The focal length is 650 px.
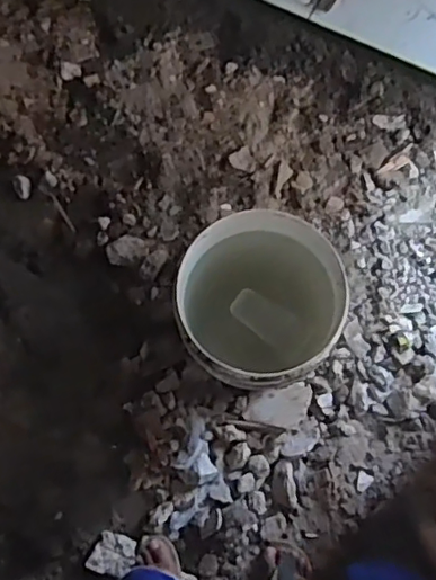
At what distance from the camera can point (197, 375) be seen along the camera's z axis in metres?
1.47

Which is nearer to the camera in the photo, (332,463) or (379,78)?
(332,463)

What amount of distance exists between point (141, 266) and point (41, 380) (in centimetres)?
34.0

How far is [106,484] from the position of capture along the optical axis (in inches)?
56.34

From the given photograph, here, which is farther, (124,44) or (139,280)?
(124,44)

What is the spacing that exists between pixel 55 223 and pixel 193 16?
64.9cm

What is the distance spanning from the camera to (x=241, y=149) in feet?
5.39

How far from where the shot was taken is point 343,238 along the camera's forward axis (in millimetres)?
1574

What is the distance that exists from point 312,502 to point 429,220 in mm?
729

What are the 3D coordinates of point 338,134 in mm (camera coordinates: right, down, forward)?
(309, -390, 1649)

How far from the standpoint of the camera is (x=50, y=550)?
4.586 feet

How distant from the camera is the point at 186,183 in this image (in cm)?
163.4

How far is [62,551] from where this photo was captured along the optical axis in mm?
1399

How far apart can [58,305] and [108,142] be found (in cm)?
46.5

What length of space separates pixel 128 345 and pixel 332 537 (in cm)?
62.9

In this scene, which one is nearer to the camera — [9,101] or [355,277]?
[355,277]

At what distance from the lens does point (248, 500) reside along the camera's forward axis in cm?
140.5

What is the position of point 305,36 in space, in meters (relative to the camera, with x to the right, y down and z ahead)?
(0.226, -0.635, 1.658)

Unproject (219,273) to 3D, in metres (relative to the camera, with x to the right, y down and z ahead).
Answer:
(0.006, -0.030, 1.217)

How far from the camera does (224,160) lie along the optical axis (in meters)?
1.63

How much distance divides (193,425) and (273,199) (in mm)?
578
